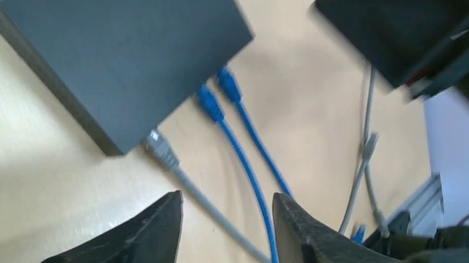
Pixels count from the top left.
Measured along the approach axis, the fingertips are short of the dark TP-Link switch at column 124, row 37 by 10 centimeters.
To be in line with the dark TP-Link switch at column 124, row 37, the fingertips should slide 6 centimeters left.
